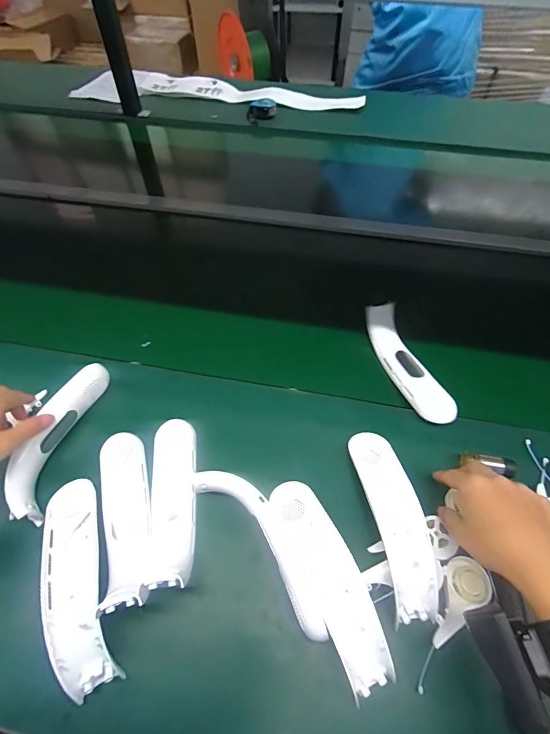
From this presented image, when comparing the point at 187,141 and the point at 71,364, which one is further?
the point at 187,141

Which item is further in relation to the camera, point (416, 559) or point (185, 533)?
point (185, 533)

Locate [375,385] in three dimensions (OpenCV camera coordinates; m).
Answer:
(0.186, 0.035, 0.661)

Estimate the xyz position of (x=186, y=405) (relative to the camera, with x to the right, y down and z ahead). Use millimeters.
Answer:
(-123, 53, 496)

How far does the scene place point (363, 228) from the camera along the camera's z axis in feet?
2.44

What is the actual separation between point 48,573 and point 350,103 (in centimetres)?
134.5

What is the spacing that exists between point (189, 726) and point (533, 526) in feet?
1.16

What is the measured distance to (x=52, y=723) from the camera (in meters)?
0.31

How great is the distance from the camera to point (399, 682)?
330mm

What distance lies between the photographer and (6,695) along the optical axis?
12.82 inches

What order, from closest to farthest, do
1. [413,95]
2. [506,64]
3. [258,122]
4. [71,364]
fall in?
[71,364], [258,122], [413,95], [506,64]

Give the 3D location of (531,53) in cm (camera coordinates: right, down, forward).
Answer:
(107.3, -131.2, 149.8)

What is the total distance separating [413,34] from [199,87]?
2.558 feet

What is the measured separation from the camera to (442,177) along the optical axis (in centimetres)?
189.9

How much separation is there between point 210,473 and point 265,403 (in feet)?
0.43

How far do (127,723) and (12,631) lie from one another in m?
0.15

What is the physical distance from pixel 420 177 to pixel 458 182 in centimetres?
19.6

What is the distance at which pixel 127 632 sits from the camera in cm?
35.8

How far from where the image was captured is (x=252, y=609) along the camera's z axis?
1.195ft

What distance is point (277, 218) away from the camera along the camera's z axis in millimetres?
764

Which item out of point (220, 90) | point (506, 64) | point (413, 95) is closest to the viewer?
point (220, 90)

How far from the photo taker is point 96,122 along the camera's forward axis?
109.3 cm

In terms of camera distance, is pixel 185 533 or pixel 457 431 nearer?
pixel 185 533
